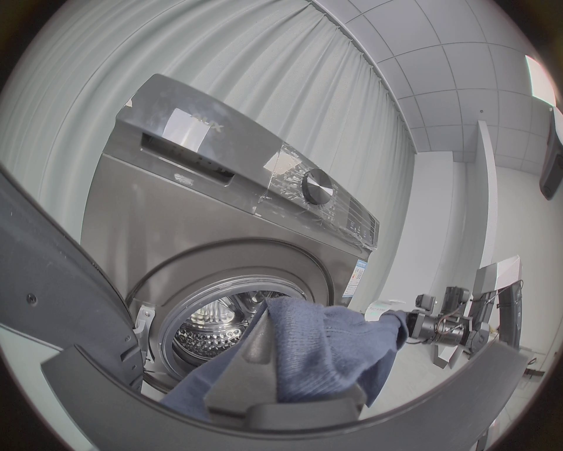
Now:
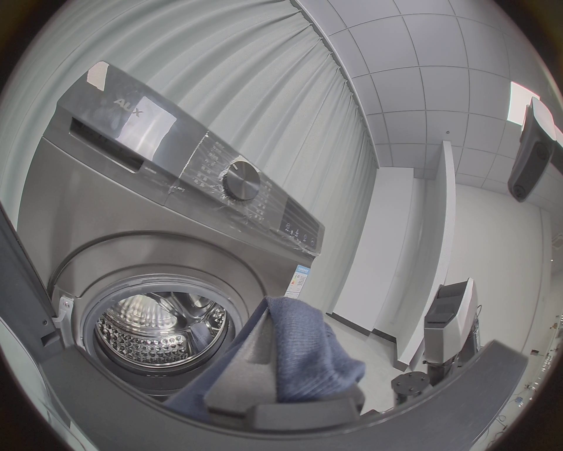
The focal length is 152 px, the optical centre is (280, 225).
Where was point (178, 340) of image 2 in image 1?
[235, 334]
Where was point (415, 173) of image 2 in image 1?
[454, 157]
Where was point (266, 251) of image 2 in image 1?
[335, 249]
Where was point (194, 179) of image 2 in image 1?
[280, 188]
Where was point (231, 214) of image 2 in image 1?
[310, 217]
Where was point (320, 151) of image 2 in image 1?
[358, 142]
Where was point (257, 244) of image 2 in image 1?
[328, 243]
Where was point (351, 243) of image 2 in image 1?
[393, 235]
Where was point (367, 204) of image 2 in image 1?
[408, 192]
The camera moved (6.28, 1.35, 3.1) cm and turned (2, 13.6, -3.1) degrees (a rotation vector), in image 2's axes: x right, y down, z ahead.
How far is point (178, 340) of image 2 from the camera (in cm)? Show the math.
Same point in image 1: (235, 334)
Lens distortion: too large to triangulate
Depth by eye ≈ 41.2 cm
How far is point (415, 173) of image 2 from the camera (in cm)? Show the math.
Same point in image 1: (454, 157)
Lens distortion: too large to triangulate
Depth by eye ≈ 219.8 cm
